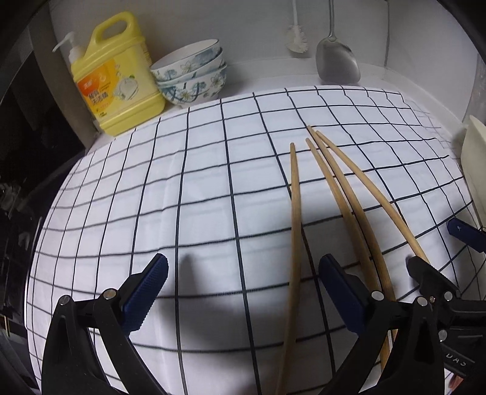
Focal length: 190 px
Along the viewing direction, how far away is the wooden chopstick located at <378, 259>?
The camera sees the wooden chopstick located at <378, 259> at a depth of 101 mm.
